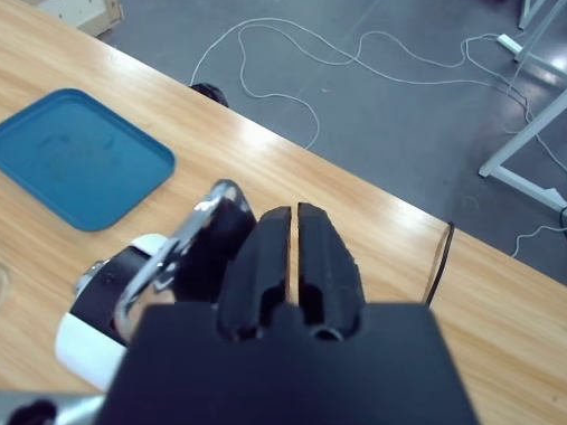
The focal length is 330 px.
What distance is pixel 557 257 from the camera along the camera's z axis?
1.485 meters

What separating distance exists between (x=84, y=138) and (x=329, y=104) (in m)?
1.429

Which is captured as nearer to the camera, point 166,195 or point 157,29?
point 166,195

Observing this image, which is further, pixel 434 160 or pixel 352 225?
pixel 434 160

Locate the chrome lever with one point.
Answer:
[179,248]

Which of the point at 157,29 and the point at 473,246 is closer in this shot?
the point at 473,246

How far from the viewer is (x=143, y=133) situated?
508 millimetres

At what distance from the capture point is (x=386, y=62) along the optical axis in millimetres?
2030

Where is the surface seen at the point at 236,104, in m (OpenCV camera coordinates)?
(-0.227, -0.522, 1.641)

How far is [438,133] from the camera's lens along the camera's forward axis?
1.780 meters

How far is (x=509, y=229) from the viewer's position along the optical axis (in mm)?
1520

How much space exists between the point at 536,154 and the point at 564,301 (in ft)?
5.710

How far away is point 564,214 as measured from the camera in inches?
63.76

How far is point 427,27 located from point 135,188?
8.340ft

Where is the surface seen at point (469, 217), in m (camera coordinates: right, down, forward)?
(0.858, 0.023, 1.517)

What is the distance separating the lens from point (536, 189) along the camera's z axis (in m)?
1.630

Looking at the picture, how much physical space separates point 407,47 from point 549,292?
2.072 metres

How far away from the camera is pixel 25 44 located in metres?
0.577
